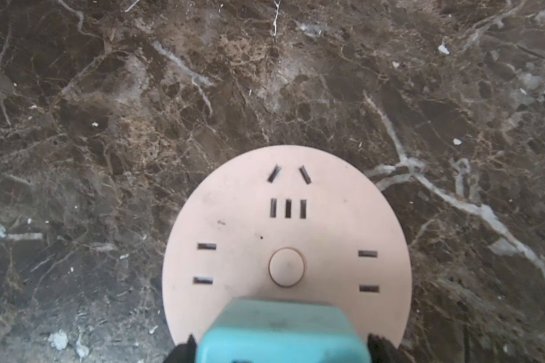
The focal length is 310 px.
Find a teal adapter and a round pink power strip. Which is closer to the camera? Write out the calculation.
Teal adapter: at (266, 344), depth ≈ 6.9 cm
Round pink power strip: at (288, 228), depth ≈ 12.7 cm
Depths: 6.9 < 12.7
Answer: teal adapter
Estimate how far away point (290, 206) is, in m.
0.129
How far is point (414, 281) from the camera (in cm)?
14.9
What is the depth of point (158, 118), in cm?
17.5
